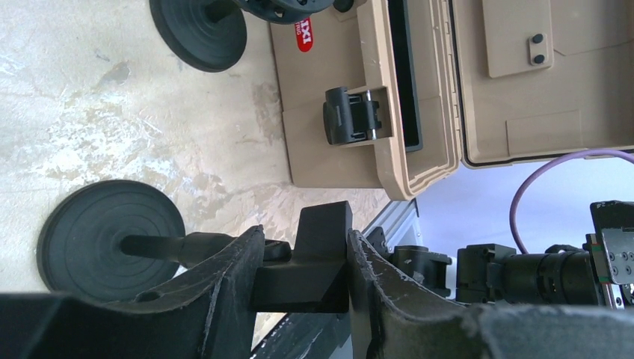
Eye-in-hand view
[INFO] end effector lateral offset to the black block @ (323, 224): Right: 0.3 inches.
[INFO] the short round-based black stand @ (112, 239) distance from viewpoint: 10.1 inches.
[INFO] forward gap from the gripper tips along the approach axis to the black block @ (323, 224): 0.4 inches.
